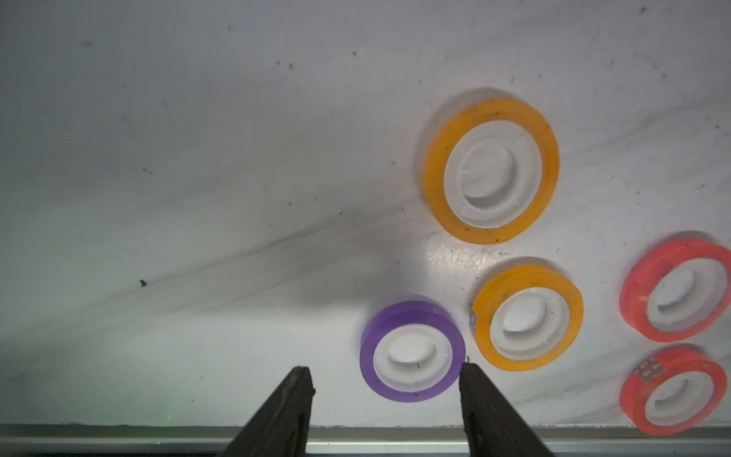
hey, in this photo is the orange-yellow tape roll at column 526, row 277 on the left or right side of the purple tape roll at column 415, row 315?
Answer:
Right.
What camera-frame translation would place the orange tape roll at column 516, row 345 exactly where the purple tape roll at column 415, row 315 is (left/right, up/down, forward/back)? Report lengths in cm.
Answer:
5.7 cm left / 2.0 cm up / 1.6 cm back.
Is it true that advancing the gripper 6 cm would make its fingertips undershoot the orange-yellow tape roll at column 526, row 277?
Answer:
No.
